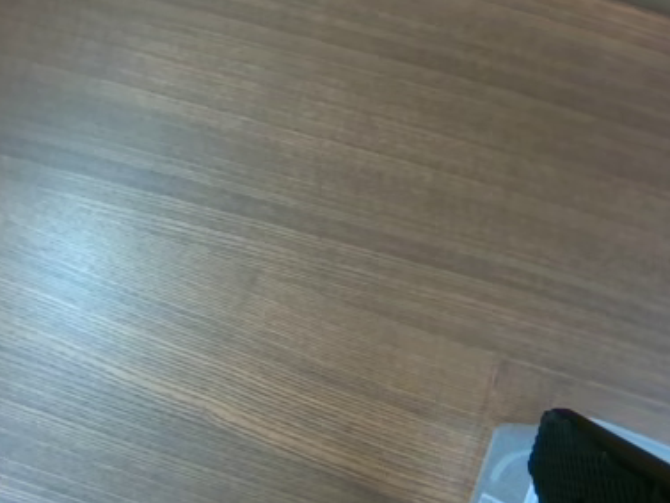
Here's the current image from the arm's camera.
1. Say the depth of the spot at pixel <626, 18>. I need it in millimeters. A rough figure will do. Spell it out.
four hundred forty-four millimetres
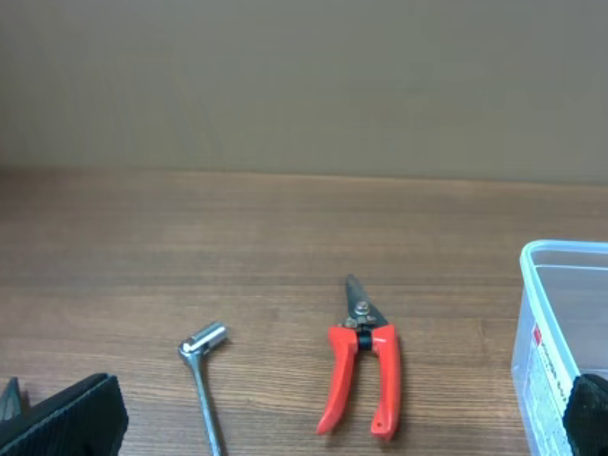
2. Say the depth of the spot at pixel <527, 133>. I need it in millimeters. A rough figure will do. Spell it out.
five hundred sixty-nine millimetres
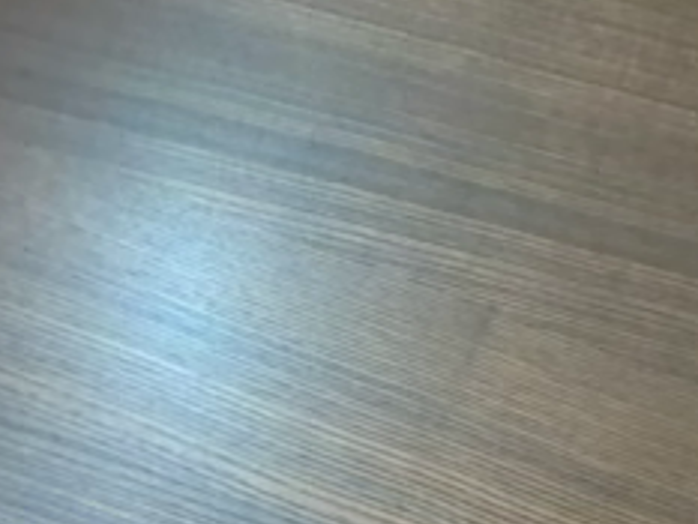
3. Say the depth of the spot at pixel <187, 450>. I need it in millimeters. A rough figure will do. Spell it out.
three hundred eighty-six millimetres
